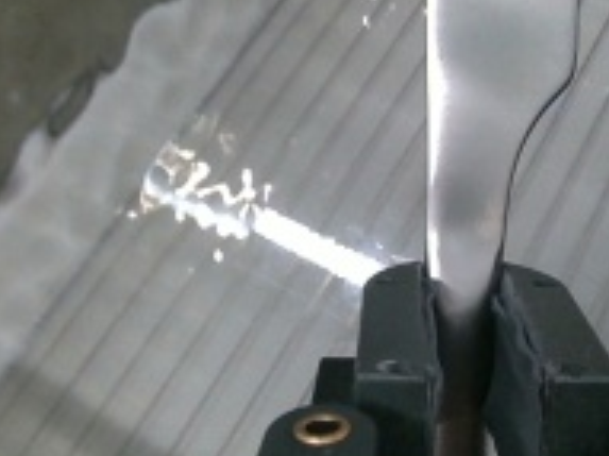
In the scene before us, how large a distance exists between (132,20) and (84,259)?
0.06m

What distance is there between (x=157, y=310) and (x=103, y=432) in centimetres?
3.1

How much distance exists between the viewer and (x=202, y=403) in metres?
0.17

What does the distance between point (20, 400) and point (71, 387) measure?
1.3 cm

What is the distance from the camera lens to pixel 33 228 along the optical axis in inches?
6.62

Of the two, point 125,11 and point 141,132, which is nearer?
point 125,11

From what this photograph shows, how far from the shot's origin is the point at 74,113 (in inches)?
6.43

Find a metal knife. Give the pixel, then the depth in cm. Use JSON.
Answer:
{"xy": [495, 78], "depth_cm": 8.1}

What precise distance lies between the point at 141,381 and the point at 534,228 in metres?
0.10

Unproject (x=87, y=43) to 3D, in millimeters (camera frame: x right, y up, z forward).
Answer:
(-46, 39, 157)

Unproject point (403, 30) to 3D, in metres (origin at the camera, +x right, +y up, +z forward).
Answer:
(0.029, 0.057, 0.201)

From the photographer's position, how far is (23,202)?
0.16 metres

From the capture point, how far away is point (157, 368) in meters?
0.17

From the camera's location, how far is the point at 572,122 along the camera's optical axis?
0.18 metres

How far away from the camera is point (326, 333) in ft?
0.55

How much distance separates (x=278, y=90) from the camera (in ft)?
0.65

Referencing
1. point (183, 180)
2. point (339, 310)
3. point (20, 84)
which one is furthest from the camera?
point (183, 180)
